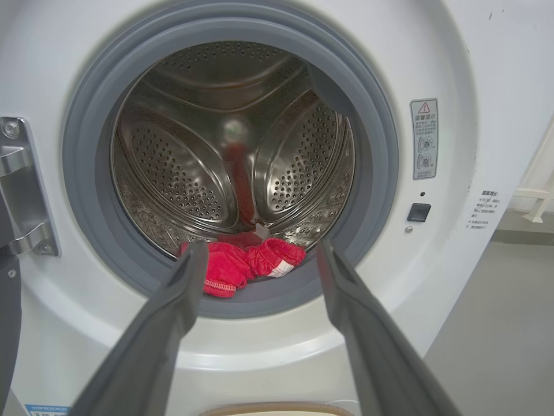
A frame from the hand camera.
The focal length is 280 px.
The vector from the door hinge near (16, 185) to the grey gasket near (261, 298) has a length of 11 in.
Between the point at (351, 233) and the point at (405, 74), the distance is 7 in.
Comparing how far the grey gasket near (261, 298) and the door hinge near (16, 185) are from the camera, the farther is the grey gasket.
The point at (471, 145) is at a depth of 11 in.
